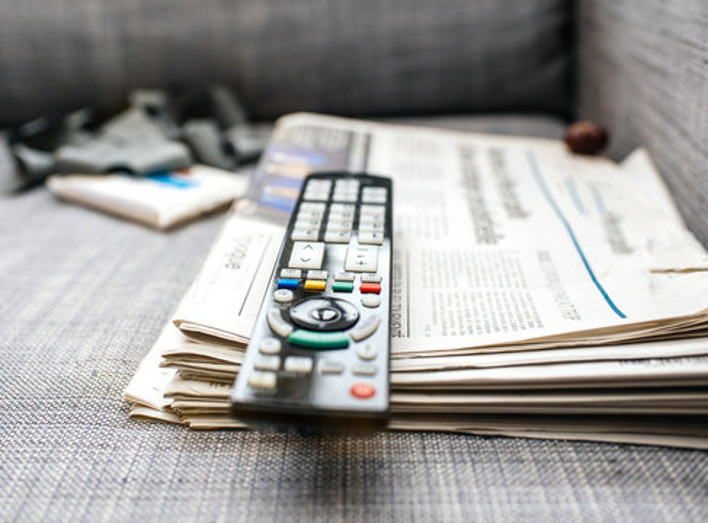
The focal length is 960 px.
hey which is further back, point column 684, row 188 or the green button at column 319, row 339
point column 684, row 188
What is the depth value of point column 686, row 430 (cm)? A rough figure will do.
35 cm
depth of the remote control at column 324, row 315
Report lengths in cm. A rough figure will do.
36 cm
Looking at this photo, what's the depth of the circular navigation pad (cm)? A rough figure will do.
36 cm
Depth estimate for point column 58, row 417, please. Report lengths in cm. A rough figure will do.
37 cm
